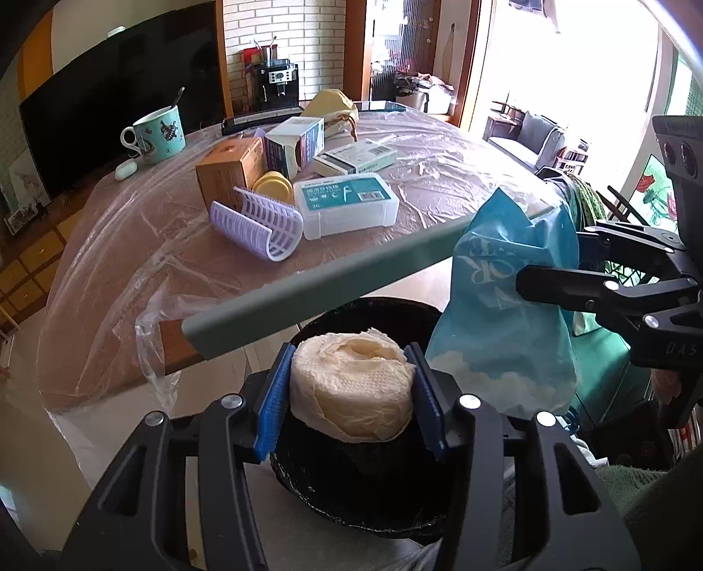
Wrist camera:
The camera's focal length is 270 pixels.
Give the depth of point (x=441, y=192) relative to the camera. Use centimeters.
The range from the camera to point (x=441, y=192) is 27.2cm.
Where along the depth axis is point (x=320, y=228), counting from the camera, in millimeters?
The estimated depth of point (x=320, y=228) from the camera is 207mm.
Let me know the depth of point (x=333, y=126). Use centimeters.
Point (x=333, y=126) is at a depth of 32.1cm.
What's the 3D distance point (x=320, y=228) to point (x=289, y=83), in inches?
Point (x=289, y=83) lies at a distance from point (x=320, y=228) of about 54.8in.
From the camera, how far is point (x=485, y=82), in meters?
The z-distance from the camera to point (x=485, y=82) is 1.253m.
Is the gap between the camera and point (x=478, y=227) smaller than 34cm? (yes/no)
Yes.
